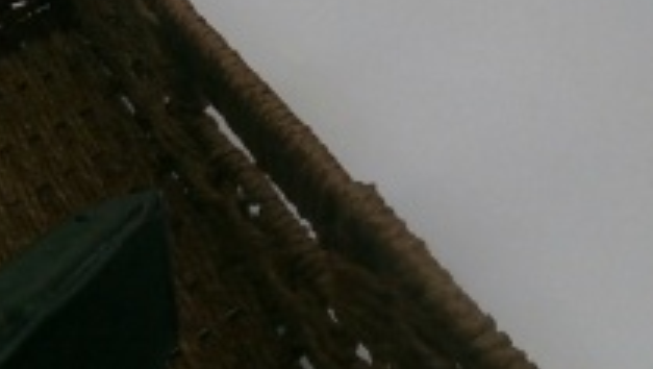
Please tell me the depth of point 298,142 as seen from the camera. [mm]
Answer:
Roughly 157 mm from the viewpoint.
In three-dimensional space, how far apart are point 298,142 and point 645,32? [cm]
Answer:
That's roughly 24.6 cm.
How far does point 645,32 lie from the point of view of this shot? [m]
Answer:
I'd say 0.325 m.
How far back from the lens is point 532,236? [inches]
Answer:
Roughly 10.3 in.
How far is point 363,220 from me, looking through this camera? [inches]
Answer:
Somewhere near 5.6 in.
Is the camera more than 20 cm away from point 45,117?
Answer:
yes
